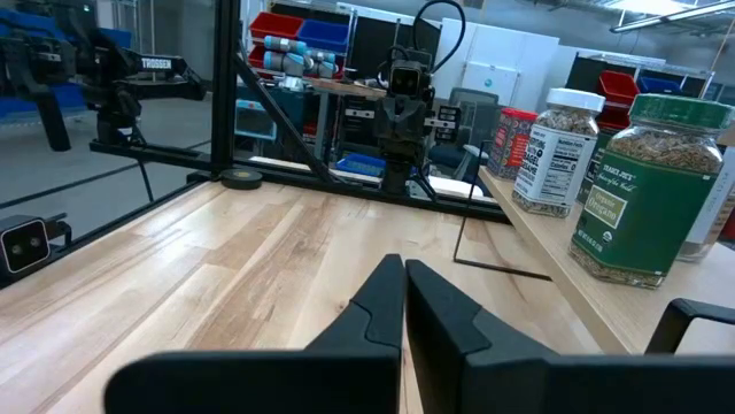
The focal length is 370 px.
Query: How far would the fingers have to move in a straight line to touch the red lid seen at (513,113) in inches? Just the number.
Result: 15.1
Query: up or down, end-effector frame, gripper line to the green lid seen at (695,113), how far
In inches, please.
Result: 1.4 up
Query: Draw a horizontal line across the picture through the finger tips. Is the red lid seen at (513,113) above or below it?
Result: Above.
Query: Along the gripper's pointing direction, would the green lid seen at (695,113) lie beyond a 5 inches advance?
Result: Nope.
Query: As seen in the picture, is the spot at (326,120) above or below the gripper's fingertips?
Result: Above.
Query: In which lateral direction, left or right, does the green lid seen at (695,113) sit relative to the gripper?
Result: right
